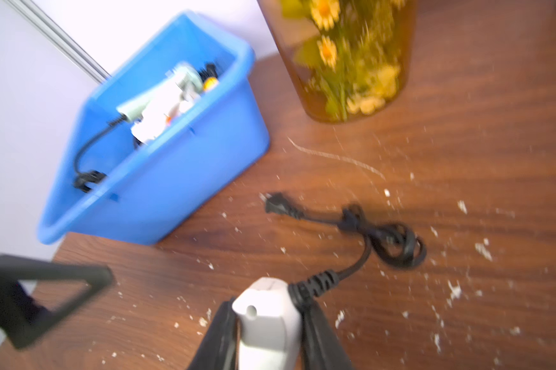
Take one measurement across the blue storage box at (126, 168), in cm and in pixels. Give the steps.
True span ≈ 30.0 cm
Endpoints: (44, 243), (253, 55)
Span in the image = √((253 - 44)² + (243 - 55)²) = 281 px
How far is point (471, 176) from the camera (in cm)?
19.3
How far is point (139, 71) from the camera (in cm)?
48.2
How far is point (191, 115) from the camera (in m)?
0.22
